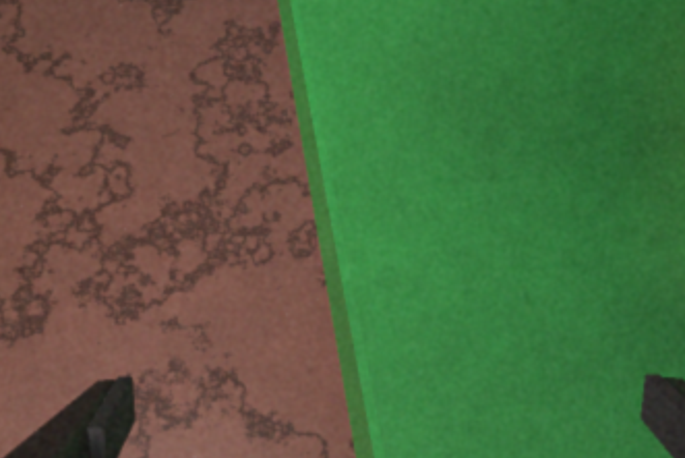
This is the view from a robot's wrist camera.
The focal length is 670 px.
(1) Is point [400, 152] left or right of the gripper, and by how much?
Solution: Right by 1.2 cm
